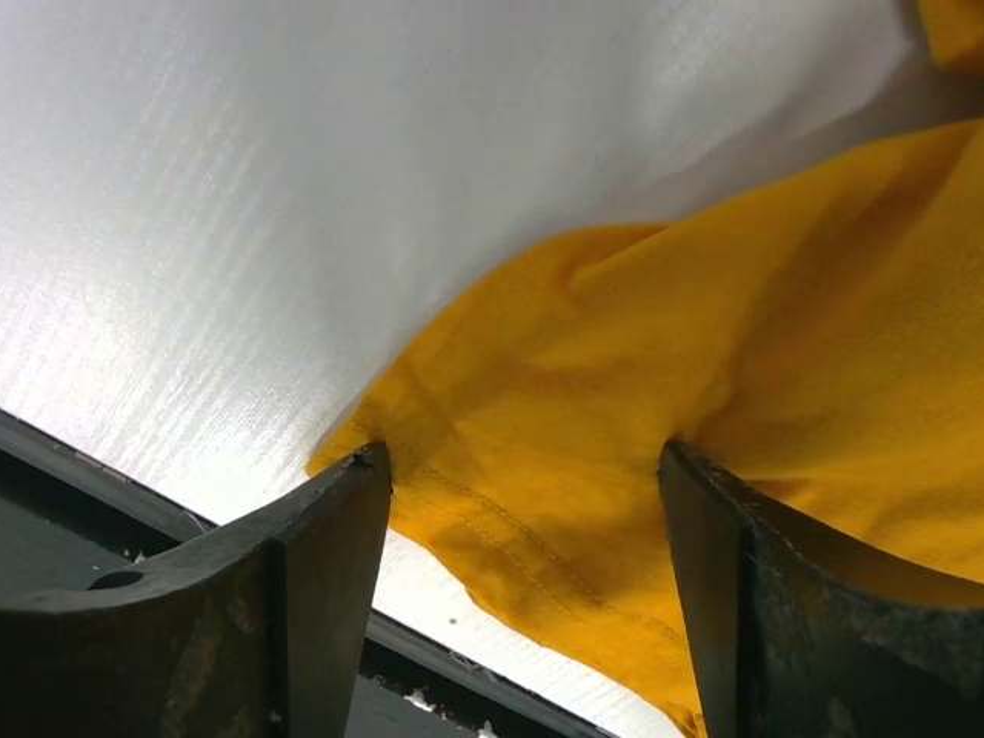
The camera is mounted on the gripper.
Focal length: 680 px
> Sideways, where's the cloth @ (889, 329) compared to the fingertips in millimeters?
Close to 66 mm to the right.
